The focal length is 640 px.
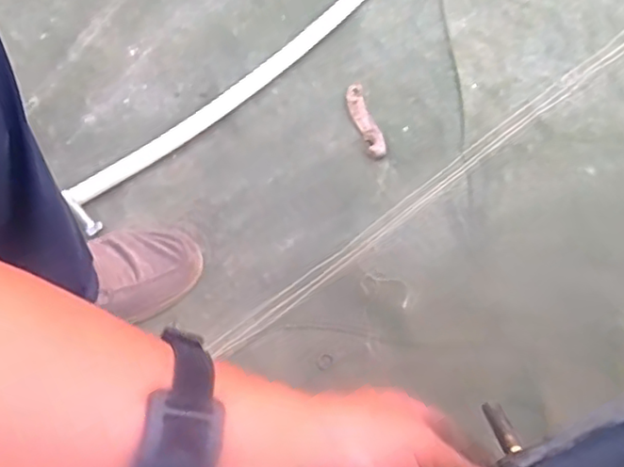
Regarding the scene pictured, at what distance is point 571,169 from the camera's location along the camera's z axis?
0.72 meters

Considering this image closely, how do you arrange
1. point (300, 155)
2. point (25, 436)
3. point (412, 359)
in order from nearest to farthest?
point (25, 436) → point (412, 359) → point (300, 155)

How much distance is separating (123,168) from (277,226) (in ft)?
0.62

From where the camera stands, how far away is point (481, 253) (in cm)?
69.0

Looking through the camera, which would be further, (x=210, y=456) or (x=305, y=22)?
(x=305, y=22)

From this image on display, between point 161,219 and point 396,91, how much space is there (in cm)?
31.3

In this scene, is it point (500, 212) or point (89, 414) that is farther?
point (500, 212)

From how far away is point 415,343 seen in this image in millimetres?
661

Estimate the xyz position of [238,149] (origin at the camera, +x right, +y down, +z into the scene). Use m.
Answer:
(-0.086, -0.098, 0.738)

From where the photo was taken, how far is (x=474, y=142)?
736 millimetres

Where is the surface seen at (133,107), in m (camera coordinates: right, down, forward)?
(-0.213, -0.150, 0.759)

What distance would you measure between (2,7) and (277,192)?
0.43 m

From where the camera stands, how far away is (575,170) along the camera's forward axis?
2.364 ft

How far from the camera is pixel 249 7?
792mm

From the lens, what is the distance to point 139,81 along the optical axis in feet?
2.51

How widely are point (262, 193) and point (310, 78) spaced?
0.16 metres

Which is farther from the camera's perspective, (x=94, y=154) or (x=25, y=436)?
(x=94, y=154)

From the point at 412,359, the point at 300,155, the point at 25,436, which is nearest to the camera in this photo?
the point at 25,436

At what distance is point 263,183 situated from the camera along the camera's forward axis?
2.375ft

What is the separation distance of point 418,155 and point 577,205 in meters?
0.18

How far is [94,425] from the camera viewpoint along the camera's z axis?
27.6 centimetres

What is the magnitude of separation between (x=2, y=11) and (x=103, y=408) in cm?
70.4

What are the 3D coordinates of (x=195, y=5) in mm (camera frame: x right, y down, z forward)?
(-146, -287, 799)
